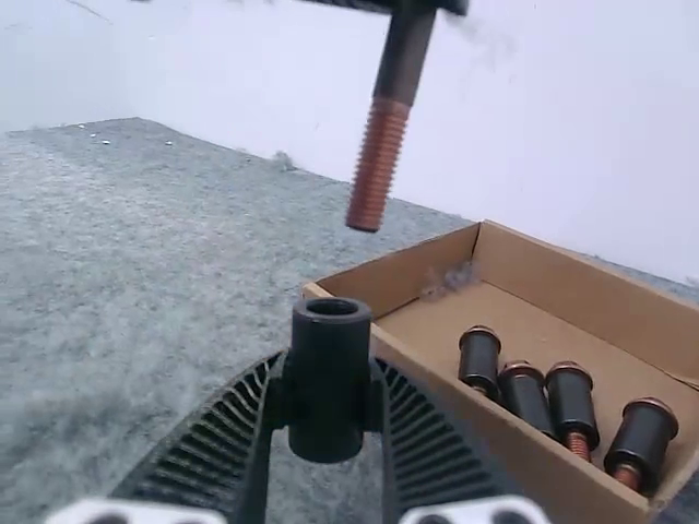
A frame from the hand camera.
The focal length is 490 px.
- Range to the black sleeve? Roughly is fine. Answer in a sentence.
- From the look of it, the black sleeve is 11 cm from the camera.
- Jaw opening for the black sleeve? Roughly is fine. Answer in a sentence.
- A grasp on the black sleeve requires a jaw opening of about 2 cm.
- Depth of the box from the viewer? Roughly is fine. Answer in a sentence.
- The scene depth at the box is 29 cm.
